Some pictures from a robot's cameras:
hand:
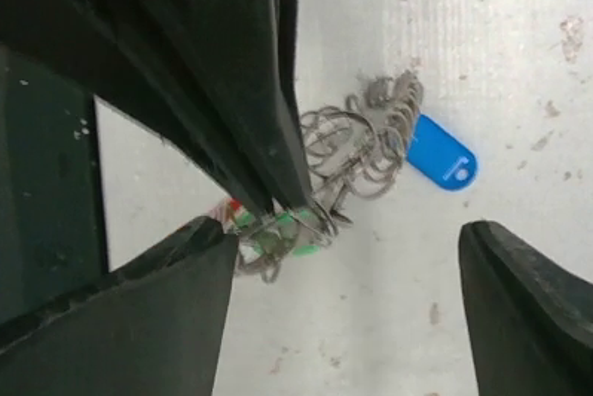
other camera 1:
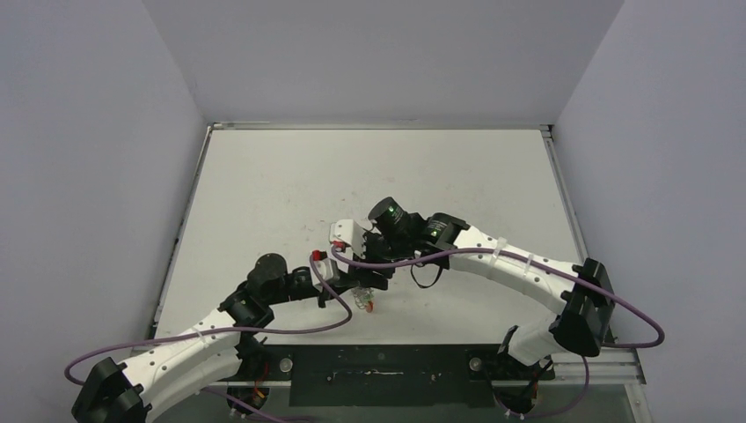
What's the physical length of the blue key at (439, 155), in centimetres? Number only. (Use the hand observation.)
3.6
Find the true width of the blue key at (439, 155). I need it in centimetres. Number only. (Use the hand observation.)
2.2
